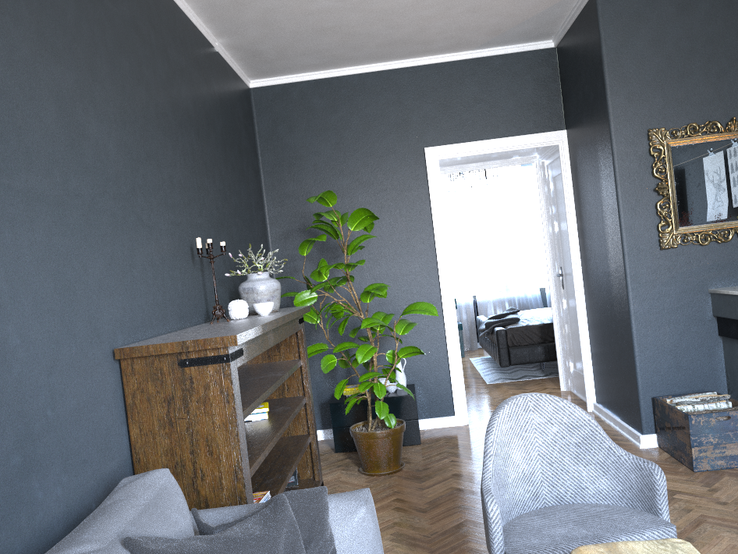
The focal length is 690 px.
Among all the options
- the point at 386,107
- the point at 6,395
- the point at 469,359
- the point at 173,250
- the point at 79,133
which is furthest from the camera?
the point at 469,359

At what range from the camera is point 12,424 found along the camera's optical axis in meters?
1.85

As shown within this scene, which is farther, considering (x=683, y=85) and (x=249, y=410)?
(x=683, y=85)

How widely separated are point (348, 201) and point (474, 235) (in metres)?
4.79

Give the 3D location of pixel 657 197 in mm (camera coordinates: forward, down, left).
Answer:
(4445, -511, -1845)

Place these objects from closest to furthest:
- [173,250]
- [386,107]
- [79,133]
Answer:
1. [79,133]
2. [173,250]
3. [386,107]

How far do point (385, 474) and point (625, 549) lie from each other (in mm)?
2822

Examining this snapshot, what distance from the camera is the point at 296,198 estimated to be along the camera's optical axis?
5705 mm

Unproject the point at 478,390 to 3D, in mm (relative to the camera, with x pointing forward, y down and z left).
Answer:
(7037, 1158, -1118)

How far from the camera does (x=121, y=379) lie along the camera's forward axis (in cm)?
256

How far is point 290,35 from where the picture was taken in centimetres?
475

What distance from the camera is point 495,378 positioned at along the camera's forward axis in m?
7.63

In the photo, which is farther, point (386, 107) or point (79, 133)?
point (386, 107)

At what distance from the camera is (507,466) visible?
2470mm

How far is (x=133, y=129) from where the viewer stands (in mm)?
2998

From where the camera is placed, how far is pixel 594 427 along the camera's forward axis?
251 centimetres

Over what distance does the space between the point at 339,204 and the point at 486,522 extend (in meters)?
3.78

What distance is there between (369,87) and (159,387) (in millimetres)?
3775

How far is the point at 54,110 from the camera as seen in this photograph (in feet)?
7.56

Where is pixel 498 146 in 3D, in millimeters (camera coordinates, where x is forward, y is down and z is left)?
(5577, -1048, -1043)

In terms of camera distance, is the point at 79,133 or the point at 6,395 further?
the point at 79,133

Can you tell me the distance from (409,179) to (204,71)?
6.47 ft

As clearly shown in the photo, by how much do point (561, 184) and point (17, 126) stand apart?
15.9 feet
